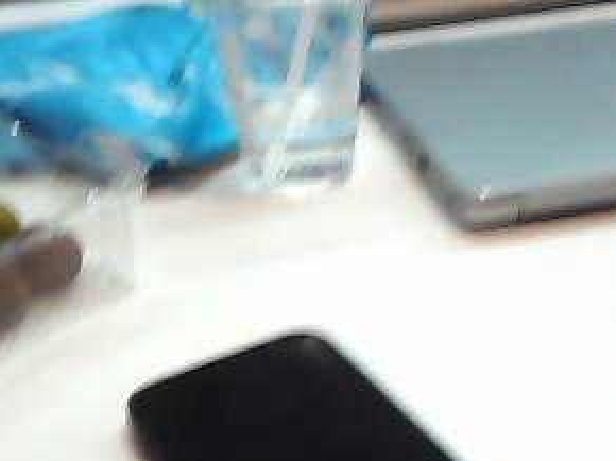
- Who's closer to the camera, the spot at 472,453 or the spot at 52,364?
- the spot at 472,453
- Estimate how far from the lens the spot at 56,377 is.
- around 0.374 m
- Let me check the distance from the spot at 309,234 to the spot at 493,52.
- around 0.221 m
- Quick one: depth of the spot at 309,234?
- around 0.459 m
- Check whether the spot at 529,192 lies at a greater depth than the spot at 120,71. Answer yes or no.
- no
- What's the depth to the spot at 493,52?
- around 0.609 m
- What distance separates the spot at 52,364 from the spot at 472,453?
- around 0.170 m
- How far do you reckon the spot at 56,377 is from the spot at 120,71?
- around 0.263 m
